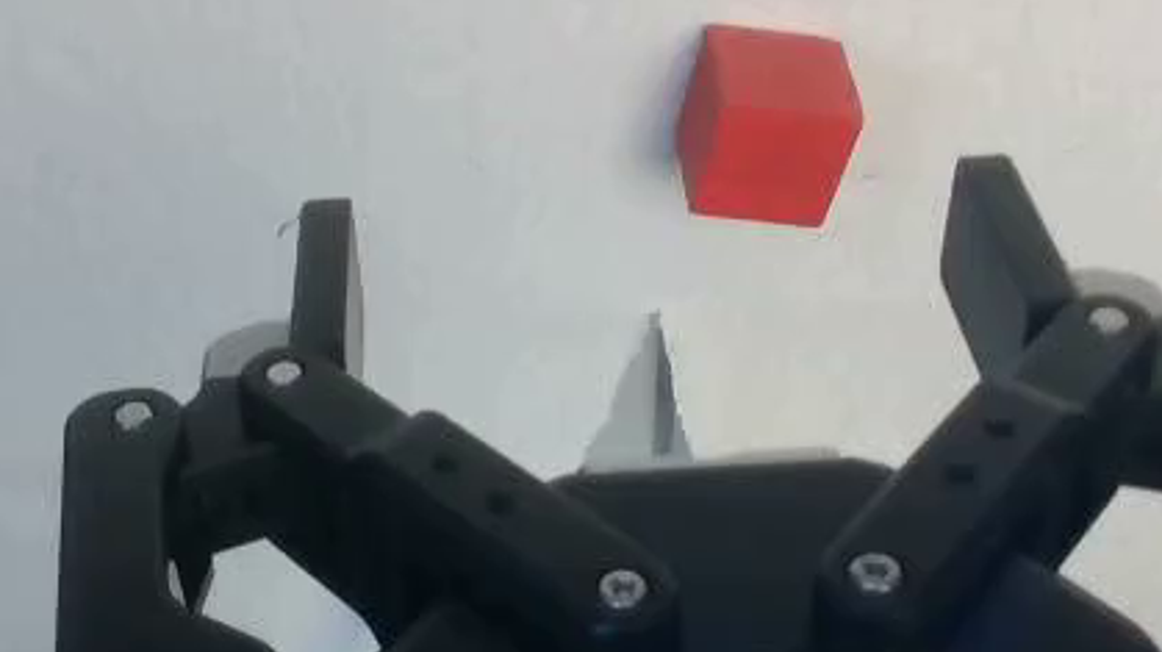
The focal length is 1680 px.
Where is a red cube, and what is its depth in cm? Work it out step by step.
Location: (769, 112)
Endpoints: (757, 221), (781, 31)
Span in the image = sqrt((781 - 757)**2 + (221 - 31)**2) = 192 px
Physical span ~ 6.7 cm
Distance = focal length * physical span / span in the image = 1680 * 6.7 / 192 = 58.6 cm
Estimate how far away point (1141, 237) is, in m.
0.674
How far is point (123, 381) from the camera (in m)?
0.724
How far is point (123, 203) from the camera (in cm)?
65.5
